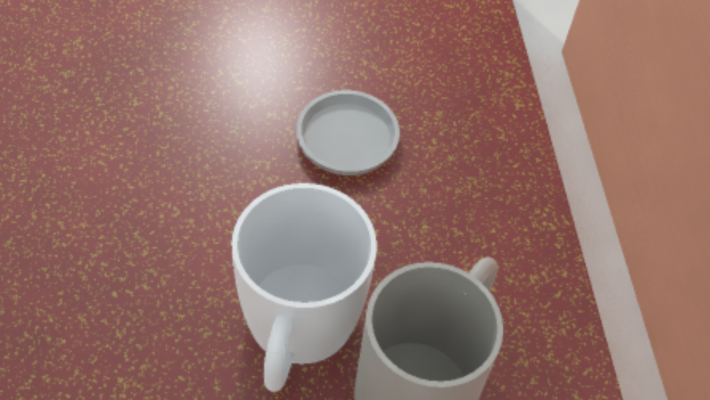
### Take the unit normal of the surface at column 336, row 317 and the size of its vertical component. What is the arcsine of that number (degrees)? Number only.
2

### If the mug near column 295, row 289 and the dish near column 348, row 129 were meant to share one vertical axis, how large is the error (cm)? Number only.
14.6

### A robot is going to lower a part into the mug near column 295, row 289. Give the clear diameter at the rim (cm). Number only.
7.6

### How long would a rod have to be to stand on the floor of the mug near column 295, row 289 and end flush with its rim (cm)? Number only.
8.0

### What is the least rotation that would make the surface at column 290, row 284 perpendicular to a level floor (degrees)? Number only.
90

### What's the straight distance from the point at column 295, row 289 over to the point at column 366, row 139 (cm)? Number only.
13.7

